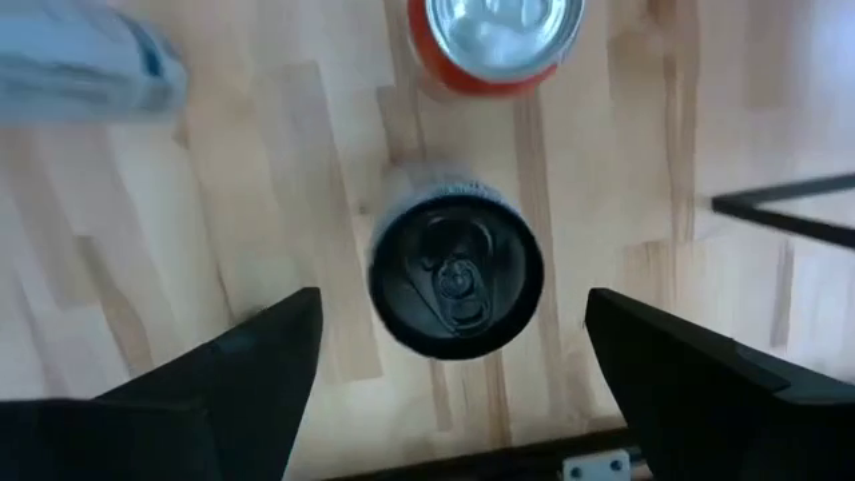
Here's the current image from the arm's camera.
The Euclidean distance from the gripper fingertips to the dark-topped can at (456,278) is 1.0 inches.
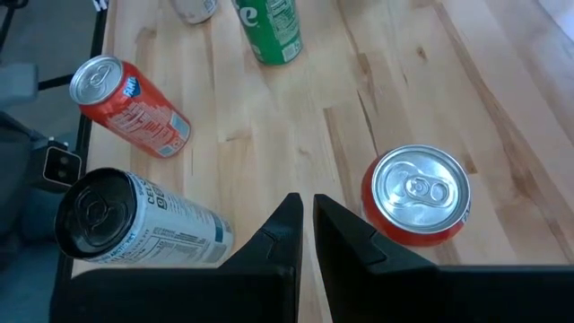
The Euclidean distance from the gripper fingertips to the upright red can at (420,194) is 3.5 inches.
